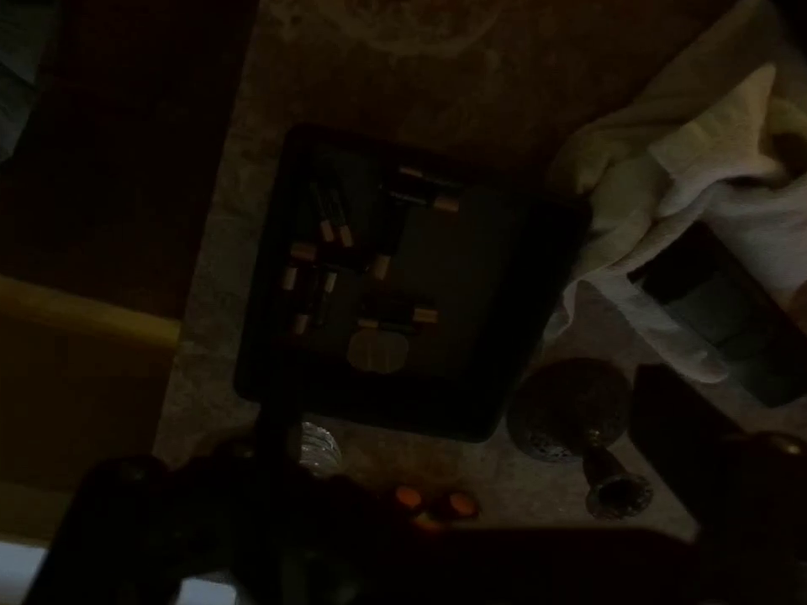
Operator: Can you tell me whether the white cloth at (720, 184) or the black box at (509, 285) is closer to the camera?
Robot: the white cloth
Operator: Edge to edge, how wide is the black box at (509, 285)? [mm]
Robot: 176 millimeters
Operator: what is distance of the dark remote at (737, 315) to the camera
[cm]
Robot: 37.7 centimeters
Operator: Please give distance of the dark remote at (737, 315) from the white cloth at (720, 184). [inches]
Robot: 3.9 inches
